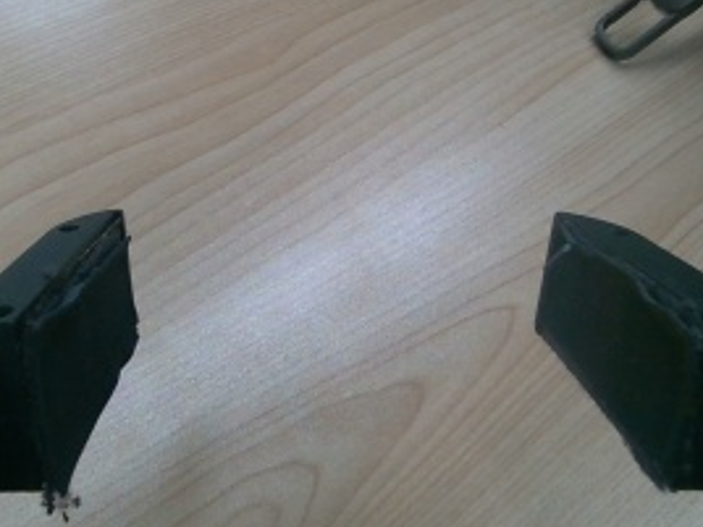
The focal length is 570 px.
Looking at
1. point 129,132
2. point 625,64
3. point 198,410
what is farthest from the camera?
point 625,64

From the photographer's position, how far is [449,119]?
0.210 m

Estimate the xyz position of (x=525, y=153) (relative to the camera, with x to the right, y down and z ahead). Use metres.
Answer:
(0.062, -0.039, 0.208)

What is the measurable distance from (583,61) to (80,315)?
22.4 cm

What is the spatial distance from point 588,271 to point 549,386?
3.26 inches

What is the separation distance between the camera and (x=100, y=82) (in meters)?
0.192

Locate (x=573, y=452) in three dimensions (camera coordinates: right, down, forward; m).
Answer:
(0.060, 0.051, 0.160)

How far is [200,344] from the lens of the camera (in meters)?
0.155

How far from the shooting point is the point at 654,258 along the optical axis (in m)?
0.090

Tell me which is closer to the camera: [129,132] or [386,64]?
[129,132]

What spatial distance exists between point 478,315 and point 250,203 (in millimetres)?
78

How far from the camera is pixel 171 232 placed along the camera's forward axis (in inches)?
6.68

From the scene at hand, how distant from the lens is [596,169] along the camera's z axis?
0.689ft

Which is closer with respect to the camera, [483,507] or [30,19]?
[483,507]

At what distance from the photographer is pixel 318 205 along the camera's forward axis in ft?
0.600

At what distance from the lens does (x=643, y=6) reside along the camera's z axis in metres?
0.260

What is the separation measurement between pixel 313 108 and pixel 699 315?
0.152 m

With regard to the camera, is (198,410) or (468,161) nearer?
(198,410)

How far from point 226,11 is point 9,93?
0.283 ft

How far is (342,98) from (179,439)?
129mm

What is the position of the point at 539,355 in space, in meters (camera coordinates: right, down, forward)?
(0.054, 0.027, 0.172)

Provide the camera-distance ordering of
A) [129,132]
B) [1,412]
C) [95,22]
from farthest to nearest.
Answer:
[95,22] > [129,132] > [1,412]

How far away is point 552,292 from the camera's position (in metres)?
0.105
